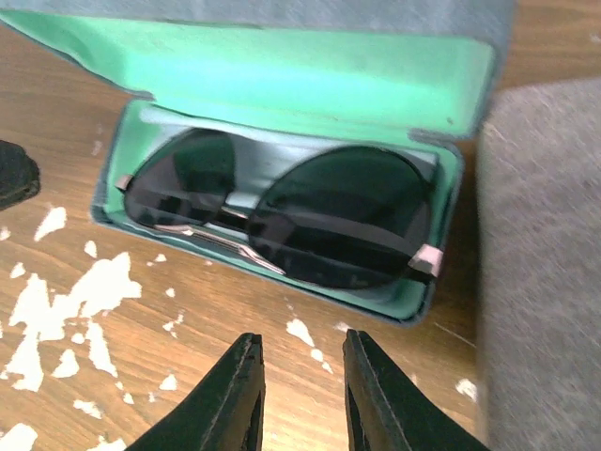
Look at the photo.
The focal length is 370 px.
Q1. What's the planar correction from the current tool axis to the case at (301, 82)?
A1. Left 0.001 metres, then up 0.061 metres.

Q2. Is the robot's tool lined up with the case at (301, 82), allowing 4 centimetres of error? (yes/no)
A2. No.

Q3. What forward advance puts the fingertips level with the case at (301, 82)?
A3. Approx. 0.065 metres.

